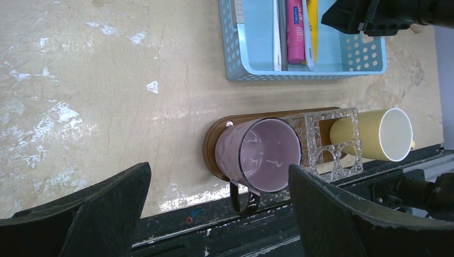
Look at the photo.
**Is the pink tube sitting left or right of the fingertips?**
right

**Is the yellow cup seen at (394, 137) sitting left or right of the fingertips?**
right

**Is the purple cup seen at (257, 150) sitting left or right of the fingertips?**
right

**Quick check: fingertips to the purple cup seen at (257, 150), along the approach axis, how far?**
12.9 cm

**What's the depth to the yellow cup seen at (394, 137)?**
37.2 cm

